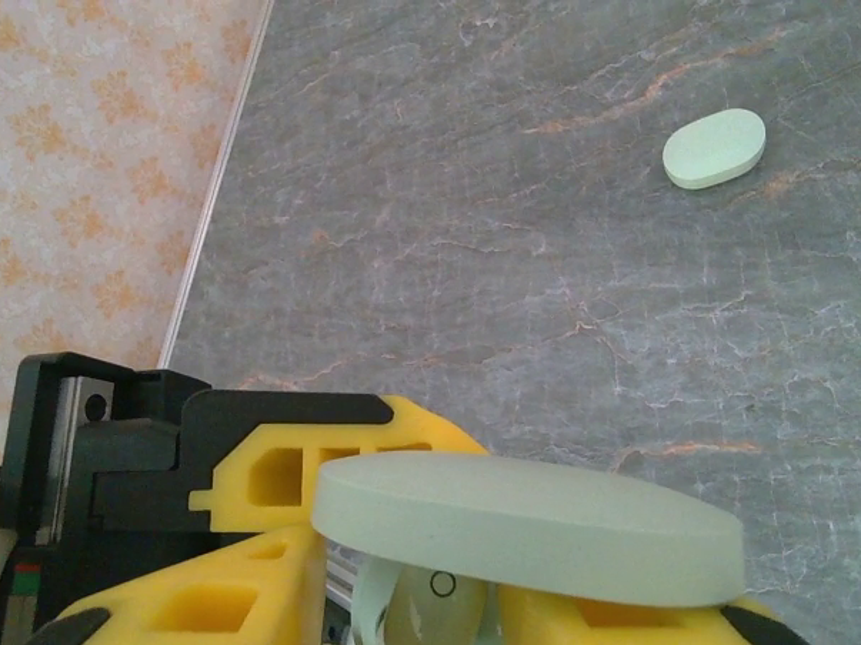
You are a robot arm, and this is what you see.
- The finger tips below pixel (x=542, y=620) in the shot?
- No.
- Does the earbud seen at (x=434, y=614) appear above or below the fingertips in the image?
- Below.
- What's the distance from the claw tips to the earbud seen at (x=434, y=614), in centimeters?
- 1.1 centimeters.
